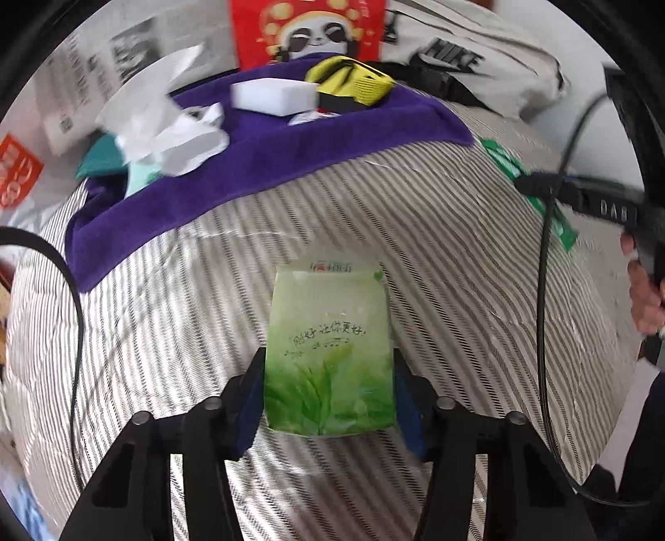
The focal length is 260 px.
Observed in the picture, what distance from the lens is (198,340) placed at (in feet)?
0.413

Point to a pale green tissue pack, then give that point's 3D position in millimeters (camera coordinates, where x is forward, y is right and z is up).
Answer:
[328,354], at (100, 0, -26)

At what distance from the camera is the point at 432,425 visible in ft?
0.213

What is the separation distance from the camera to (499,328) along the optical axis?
0.129 m

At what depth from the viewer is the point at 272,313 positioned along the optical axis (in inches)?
4.12

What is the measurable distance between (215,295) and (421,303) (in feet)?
0.387

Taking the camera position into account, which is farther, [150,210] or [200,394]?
[150,210]

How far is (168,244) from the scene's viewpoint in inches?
6.03

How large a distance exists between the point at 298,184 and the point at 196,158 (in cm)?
7.7

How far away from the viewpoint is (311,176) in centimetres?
17.9

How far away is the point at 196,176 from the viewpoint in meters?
0.140

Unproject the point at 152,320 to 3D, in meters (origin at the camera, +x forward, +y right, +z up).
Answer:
(0.130, -0.109, -0.020)

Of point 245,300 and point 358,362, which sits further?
point 245,300

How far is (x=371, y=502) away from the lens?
3.53 inches

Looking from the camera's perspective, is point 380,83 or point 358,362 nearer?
point 358,362

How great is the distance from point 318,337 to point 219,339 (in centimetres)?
6.1

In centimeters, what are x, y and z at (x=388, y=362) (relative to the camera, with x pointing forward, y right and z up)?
(10.0, 2.4, -3.0)

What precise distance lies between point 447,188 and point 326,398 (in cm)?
18.2
